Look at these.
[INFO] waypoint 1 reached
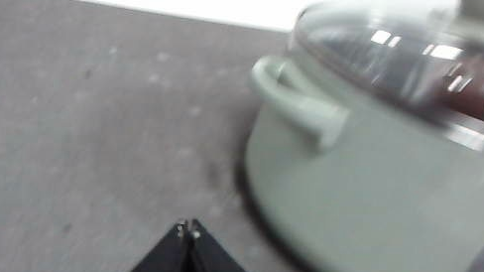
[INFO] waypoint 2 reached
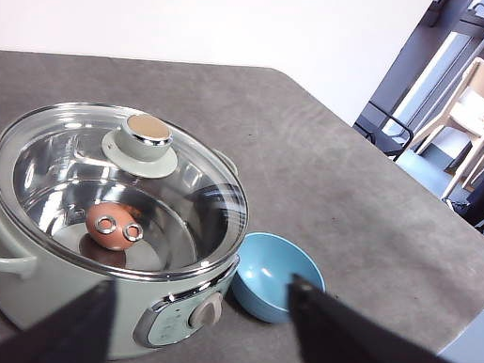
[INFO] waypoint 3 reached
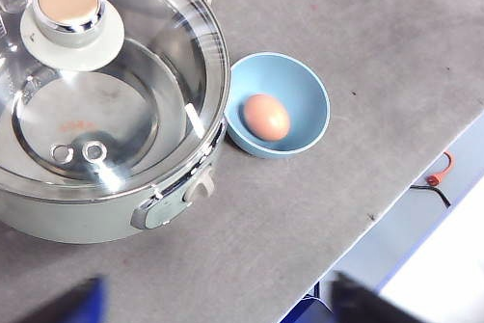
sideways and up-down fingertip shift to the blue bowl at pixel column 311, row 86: Right 102mm, up 19mm.
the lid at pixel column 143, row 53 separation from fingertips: 376mm.
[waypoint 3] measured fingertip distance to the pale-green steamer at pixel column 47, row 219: 242mm.
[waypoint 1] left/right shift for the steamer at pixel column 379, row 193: Right 105mm.
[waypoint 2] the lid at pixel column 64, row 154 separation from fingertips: 355mm.
